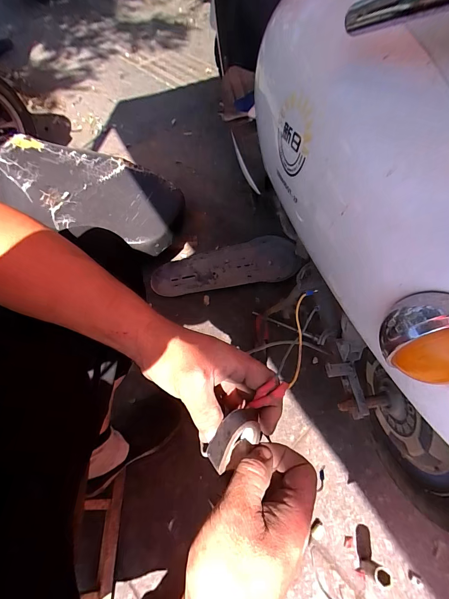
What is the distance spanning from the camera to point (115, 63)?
5.691ft

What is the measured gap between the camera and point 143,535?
60.3cm

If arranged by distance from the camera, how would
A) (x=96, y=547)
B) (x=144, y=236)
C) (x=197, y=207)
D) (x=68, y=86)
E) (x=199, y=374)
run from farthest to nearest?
(x=68, y=86), (x=197, y=207), (x=144, y=236), (x=96, y=547), (x=199, y=374)

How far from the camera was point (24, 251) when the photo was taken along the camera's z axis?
1.015 ft

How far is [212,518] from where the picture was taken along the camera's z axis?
0.684ft

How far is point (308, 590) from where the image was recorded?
557 mm

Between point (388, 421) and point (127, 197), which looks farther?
point (127, 197)

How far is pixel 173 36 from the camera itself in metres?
1.77

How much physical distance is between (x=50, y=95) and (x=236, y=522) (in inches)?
77.53

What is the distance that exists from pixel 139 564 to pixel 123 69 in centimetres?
213.9

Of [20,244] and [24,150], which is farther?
[24,150]

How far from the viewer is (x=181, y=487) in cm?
63.2

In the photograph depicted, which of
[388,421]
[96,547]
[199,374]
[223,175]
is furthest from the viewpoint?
[223,175]

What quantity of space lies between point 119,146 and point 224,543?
1428mm

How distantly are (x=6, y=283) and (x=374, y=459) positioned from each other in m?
0.75

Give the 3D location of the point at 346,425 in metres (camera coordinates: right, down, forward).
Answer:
(0.283, 0.292, 0.702)

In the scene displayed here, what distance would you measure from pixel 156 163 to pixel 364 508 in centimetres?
127.7

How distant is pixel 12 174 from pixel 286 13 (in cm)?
74.6

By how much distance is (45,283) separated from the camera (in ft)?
1.00

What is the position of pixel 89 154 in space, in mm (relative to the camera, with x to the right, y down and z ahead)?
(-399, -428, 893)

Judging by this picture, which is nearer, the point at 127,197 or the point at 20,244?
the point at 20,244

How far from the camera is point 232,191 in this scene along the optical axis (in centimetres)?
109.0

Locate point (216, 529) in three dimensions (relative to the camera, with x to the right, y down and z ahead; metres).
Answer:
(-0.005, 0.153, 0.202)
